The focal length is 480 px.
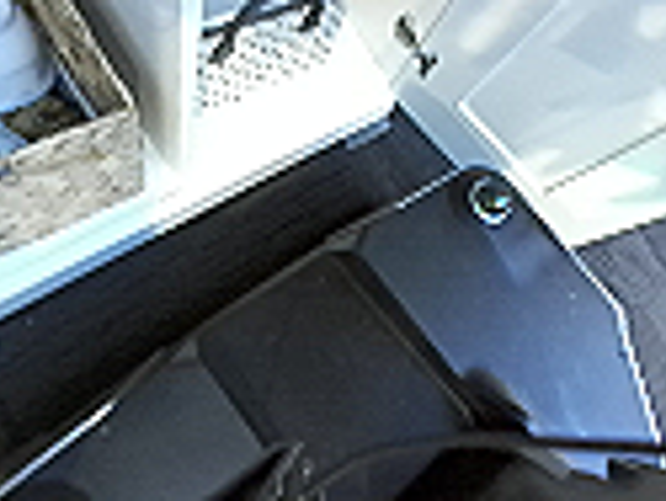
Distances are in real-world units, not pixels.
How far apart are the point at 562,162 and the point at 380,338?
40.7 cm

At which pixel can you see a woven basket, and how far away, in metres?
(39, 162), 0.454 metres

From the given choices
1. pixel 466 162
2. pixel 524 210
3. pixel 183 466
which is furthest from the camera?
pixel 466 162

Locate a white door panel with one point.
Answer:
(588, 93)

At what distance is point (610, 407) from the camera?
51.9 centimetres

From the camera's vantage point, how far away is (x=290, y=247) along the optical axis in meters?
0.791

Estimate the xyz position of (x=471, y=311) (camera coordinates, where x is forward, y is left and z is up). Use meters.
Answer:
(0.527, -0.155, -0.069)

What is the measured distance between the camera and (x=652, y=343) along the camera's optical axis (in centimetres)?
98.9

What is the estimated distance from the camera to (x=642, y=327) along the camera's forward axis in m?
0.993

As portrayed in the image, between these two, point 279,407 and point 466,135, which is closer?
point 279,407

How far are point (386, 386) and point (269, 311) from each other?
0.491 feet

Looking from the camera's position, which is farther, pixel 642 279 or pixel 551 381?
pixel 642 279

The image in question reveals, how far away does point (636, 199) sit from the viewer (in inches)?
25.45

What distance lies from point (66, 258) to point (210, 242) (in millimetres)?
200

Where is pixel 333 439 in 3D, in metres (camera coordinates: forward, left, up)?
(0.471, 0.000, -0.188)

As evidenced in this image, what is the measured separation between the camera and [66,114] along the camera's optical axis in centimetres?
60.4

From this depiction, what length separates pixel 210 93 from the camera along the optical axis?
0.714 metres

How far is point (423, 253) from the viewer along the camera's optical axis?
0.541 m

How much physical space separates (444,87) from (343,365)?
0.491m
